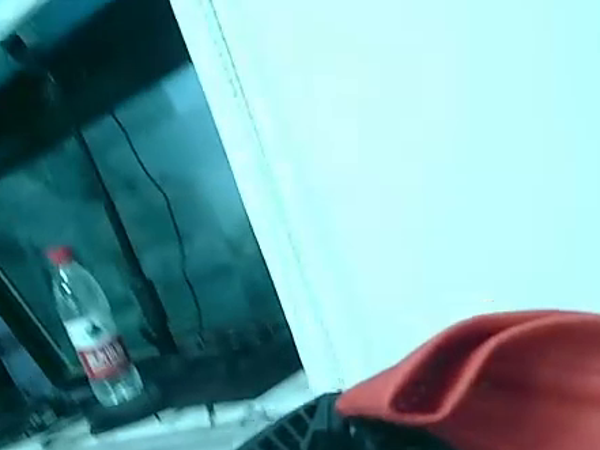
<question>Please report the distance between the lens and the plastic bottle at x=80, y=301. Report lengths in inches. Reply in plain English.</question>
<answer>The distance from the camera to the plastic bottle at x=80, y=301 is 34.9 inches.</answer>
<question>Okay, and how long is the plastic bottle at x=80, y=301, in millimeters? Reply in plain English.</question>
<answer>Physically, the plastic bottle at x=80, y=301 is about 243 millimeters in length.</answer>
